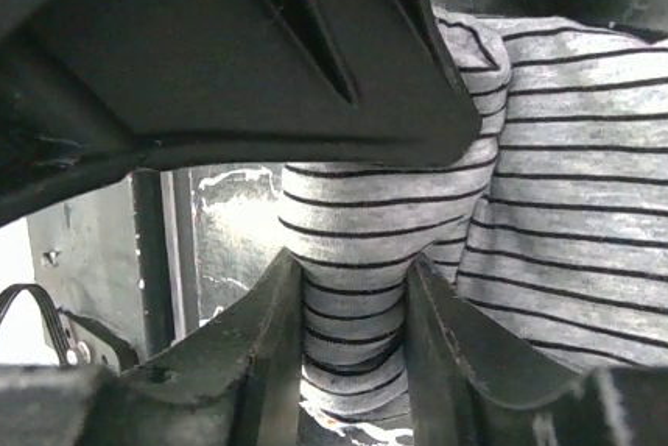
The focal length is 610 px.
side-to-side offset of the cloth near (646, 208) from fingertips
0.061 m right
